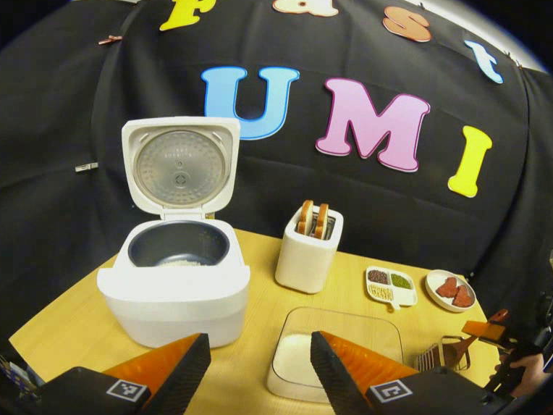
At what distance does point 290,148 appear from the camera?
721mm

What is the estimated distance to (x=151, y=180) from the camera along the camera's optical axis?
45.1 cm

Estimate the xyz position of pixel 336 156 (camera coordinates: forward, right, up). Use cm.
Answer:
(70.2, 19.2, 18.7)

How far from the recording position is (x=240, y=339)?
0.37 metres

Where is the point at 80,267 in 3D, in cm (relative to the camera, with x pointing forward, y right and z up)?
(72.5, -87.2, -27.8)

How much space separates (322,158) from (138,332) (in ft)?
2.30

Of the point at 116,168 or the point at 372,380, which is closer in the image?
the point at 372,380

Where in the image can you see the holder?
(444, 354)

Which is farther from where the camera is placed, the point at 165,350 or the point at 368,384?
the point at 165,350

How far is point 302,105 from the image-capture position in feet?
2.17

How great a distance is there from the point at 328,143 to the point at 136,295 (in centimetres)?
67.1

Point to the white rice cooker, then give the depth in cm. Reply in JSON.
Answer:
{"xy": [173, 285], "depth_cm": 25.5}

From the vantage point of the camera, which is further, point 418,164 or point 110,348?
point 418,164

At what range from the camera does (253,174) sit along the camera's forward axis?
2.523 feet

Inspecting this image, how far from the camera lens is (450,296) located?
510 millimetres

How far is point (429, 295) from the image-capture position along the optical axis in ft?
1.75

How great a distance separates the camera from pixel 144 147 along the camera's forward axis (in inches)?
15.94

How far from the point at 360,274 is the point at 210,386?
0.52 meters

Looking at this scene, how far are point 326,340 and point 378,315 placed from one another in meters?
0.45
